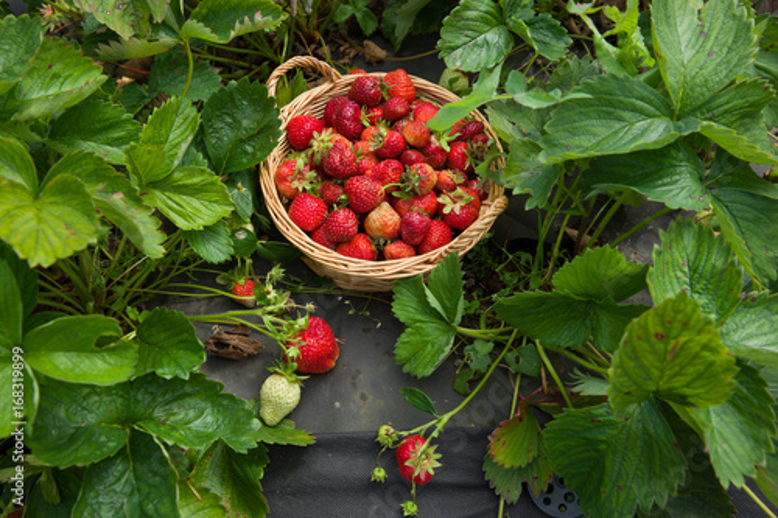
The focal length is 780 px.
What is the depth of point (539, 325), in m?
0.604
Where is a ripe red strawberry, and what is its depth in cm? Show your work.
Pixel: (313, 347)
Edge pixels: (302, 372), (325, 322)
Size in pixels = √((325 − 302)² + (372 − 322)²) = 55 px
True size ≈ 4.8 cm
Distance = focal length × true size / size in pixels = 780 × 4.8 / 55 = 68.1 cm
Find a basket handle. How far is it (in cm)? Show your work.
Pixel: (301, 64)
Edge pixels: (268, 78), (330, 66)
Size in pixels = √((330 − 268)² + (78 − 66)²) = 63 px
True size ≈ 6.2 cm
Distance = focal length × true size / size in pixels = 780 × 6.2 / 63 = 76.8 cm
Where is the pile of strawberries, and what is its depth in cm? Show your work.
Pixel: (381, 171)
Edge pixels: (279, 167), (476, 178)
Size in pixels = √((476 − 279)² + (178 − 167)²) = 197 px
True size ≈ 18.3 cm
Distance = focal length × true size / size in pixels = 780 × 18.3 / 197 = 72.5 cm
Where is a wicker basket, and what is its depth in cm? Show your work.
Pixel: (325, 255)
Edge pixels: (273, 72), (422, 271)
Size in pixels = √((422 − 273)² + (271 − 72)²) = 249 px
True size ≈ 21.7 cm
Distance = focal length × true size / size in pixels = 780 × 21.7 / 249 = 68.0 cm
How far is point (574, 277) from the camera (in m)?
0.566
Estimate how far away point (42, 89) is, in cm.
53.9
